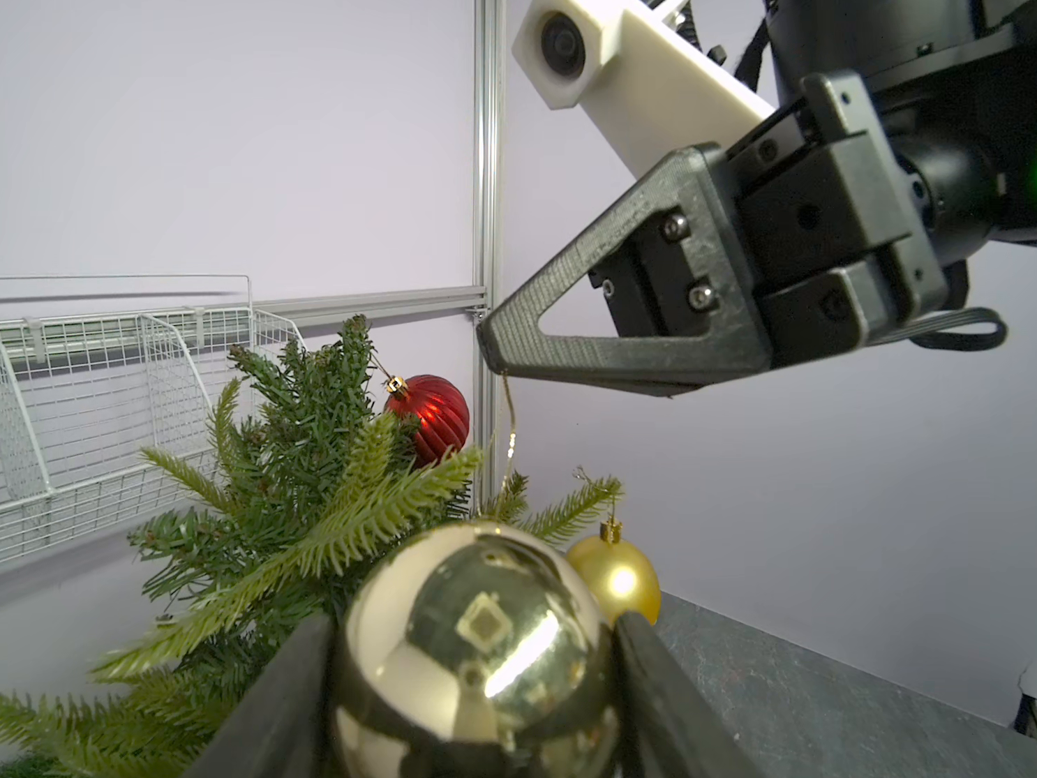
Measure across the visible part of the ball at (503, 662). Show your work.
Actual size ≈ 4.5 cm
Edges: (333, 662), (612, 662)
Size in pixels = 612 - 333 = 279 px
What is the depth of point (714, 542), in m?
0.66
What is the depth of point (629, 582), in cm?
26.1
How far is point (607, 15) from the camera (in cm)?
13.8
